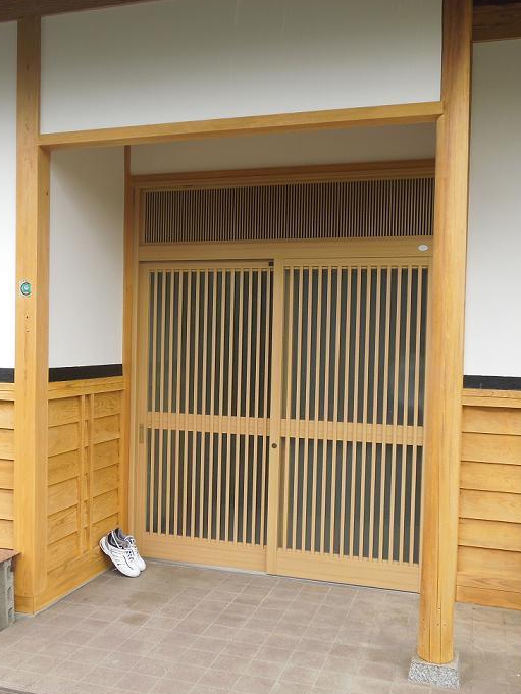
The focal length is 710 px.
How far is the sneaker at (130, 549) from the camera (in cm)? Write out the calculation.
Edge pixels: (118, 528), (141, 572)
Real size across the line of sight: about 30.2 cm
Size in pixels = sqrt((141 - 118)^2 + (572 - 528)^2) = 50 px
Distance from the camera = focal length * real size / size in pixels = 710 * 30.2 / 50 = 428.8 cm
